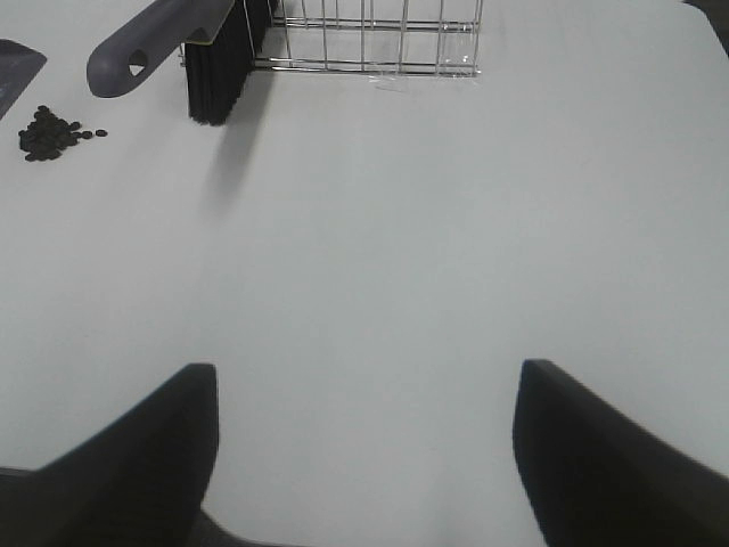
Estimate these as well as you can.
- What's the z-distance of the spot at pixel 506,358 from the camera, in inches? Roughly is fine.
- 15 in, roughly.
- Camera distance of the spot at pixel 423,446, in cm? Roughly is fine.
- It's 34 cm away.
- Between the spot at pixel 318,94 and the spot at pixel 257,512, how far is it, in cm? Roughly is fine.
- Approximately 38 cm.
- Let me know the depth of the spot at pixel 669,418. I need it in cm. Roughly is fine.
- Somewhere near 35 cm.
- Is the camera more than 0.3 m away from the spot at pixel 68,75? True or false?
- True
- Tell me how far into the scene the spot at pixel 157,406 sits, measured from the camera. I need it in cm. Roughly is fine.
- The depth is 10 cm.
